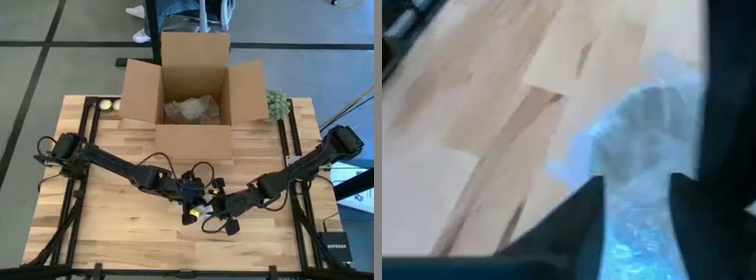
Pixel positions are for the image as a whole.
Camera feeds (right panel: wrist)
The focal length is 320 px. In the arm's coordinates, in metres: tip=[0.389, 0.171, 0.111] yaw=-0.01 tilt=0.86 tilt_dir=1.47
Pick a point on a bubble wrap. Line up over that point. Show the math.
Bubble wrap: pixel (635, 148)
Where the gripper would land: (609, 247)
Error right in the image ≈ 0.020 m
Error up in the image ≈ 0.076 m
Image right, in the arm's axes = (cos(yaw), sin(yaw)) = (cos(-0.01), sin(-0.01)) = (1.000, -0.010)
Image up, in the arm's axes = (-sin(yaw), cos(yaw)) = (0.010, 1.000)
Move = error right · image right + error up · image up = 0.020 · (1.000, -0.010) + 0.076 · (0.010, 1.000) = (0.021, 0.076) m
Goal = tip + move = (0.389, 0.171) + (0.021, 0.076) = (0.410, 0.247) m
Distance to move = √(0.021² + 0.076²) = 0.079 m
Lined up before the move (within 0.02 m)? 0.079 ≥ 0.02, so no
